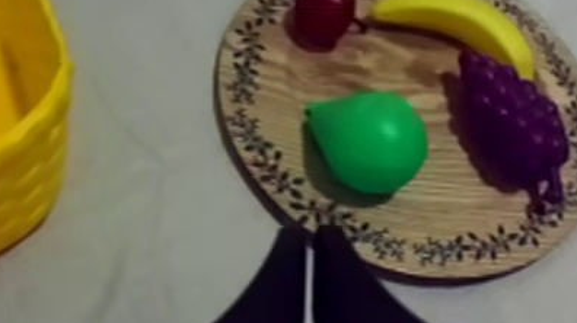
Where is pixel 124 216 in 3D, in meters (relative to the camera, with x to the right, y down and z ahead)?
(-0.108, 0.037, 0.359)

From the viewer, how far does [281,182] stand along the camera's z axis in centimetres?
37.6

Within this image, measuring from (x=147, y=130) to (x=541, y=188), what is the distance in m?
0.295

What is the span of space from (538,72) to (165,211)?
33.7 cm

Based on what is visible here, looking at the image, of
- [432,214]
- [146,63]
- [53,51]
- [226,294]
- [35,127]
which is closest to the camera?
[35,127]

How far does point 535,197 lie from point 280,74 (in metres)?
0.215

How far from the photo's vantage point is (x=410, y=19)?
1.508ft

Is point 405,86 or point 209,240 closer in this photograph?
point 209,240

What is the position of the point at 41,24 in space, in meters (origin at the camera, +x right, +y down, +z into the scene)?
(-0.149, -0.081, 0.309)

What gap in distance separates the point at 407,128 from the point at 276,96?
0.111 meters

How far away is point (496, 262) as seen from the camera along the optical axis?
36.1cm

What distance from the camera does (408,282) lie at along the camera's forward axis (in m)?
0.360

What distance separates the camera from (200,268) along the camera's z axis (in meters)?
0.349

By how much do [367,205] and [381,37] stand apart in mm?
163

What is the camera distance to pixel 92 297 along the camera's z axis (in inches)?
12.96

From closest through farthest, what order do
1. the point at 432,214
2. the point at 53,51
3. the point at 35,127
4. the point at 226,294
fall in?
the point at 35,127 → the point at 53,51 → the point at 226,294 → the point at 432,214

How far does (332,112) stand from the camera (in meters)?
0.369

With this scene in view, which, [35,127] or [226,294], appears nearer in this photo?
[35,127]

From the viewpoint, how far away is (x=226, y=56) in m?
0.423

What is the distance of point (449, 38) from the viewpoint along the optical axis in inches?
18.68

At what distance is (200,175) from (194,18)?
0.482ft

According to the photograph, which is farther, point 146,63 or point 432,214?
point 146,63

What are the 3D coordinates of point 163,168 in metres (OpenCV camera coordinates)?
(-0.085, 0.005, 0.381)
